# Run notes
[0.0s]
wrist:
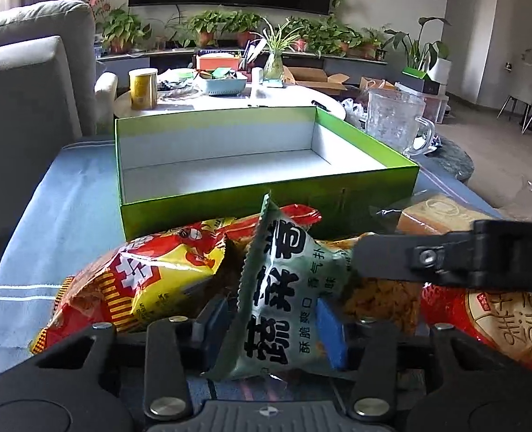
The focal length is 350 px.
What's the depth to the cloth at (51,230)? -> 29.3 cm
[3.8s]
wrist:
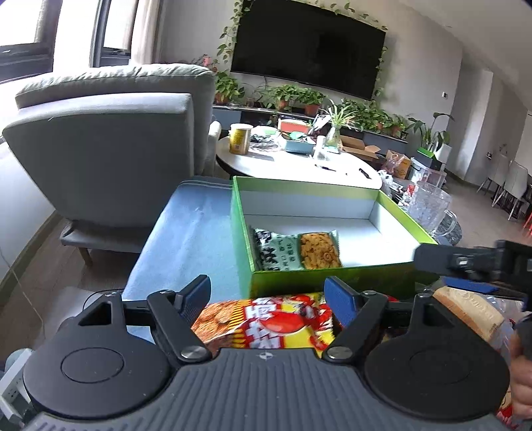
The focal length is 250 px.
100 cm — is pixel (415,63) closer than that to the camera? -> no
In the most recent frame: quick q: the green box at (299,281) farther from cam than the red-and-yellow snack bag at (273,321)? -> yes
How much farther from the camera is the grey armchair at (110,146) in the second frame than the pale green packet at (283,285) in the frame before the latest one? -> 30.3 cm
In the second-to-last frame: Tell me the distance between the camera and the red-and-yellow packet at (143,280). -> 17.3 cm
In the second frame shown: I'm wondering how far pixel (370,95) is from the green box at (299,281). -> 288.6 cm
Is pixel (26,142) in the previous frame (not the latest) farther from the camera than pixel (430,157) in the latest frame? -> no
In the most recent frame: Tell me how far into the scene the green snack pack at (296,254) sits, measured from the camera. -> 26.8 cm
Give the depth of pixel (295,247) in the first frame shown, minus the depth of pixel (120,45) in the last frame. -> -128.0 cm
